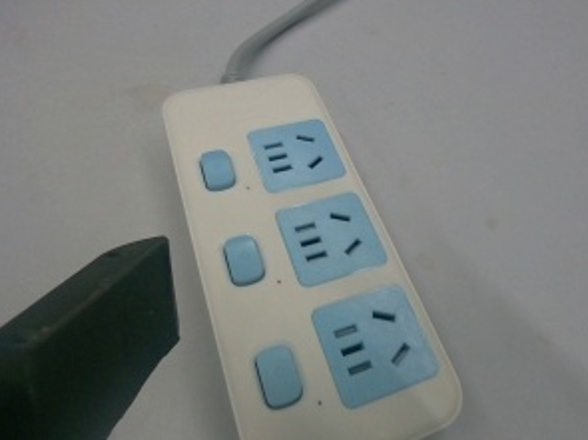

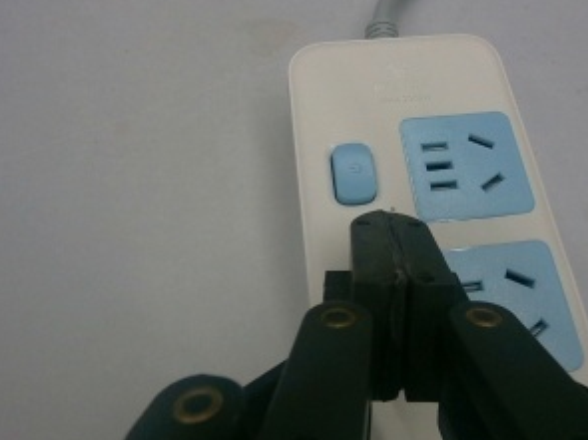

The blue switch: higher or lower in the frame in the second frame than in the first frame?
Higher
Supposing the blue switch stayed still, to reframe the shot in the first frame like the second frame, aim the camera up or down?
Down
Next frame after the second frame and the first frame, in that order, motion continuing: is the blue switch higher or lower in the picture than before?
Lower
